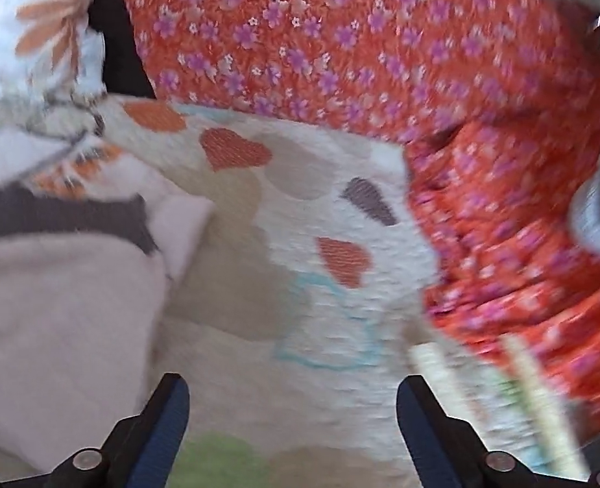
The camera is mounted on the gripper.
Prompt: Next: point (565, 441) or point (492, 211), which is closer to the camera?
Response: Point (565, 441).

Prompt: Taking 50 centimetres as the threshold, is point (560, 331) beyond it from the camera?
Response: No.

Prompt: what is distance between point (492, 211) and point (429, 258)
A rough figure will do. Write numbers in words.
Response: Thirteen centimetres.

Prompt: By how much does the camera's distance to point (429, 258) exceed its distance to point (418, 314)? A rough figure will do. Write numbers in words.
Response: Seven centimetres.

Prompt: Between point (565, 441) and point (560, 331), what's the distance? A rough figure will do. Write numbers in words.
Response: Twelve centimetres.

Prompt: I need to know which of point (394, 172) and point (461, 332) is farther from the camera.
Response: Point (394, 172).

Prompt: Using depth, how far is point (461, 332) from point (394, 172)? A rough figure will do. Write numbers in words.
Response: Twenty-nine centimetres.

